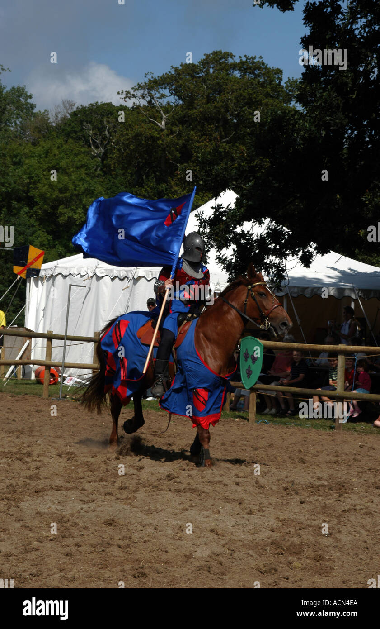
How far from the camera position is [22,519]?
4.76 metres

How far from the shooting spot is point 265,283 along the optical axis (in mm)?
6500

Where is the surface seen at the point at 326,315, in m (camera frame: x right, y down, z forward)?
(3.58, 0.02, 16.23)

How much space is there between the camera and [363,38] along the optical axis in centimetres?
1087

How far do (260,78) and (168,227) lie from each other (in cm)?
3244

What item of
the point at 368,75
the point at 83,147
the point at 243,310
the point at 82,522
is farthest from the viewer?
the point at 83,147

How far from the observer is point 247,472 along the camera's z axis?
21.2ft

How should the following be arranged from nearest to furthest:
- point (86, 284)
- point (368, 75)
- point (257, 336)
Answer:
1. point (368, 75)
2. point (257, 336)
3. point (86, 284)

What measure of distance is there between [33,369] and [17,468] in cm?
965

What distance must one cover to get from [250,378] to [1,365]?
8.98 meters

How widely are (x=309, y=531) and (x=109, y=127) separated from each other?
144 ft

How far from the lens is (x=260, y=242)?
1206cm

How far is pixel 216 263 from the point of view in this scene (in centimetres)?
1316

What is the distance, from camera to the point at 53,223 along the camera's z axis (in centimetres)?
3450

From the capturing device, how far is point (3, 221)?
29281 millimetres

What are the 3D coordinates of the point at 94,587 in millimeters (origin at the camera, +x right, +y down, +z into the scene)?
(-546, 1553, 3539)

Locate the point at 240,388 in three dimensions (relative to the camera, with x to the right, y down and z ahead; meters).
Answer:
(0.91, 1.32, 11.13)

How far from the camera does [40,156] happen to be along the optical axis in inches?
1496

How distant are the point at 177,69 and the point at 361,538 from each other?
34.4 metres

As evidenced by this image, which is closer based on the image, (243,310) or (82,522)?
(82,522)

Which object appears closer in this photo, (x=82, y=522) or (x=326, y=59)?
(x=82, y=522)

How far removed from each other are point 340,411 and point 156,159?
90.1 ft

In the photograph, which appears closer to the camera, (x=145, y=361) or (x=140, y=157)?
(x=145, y=361)
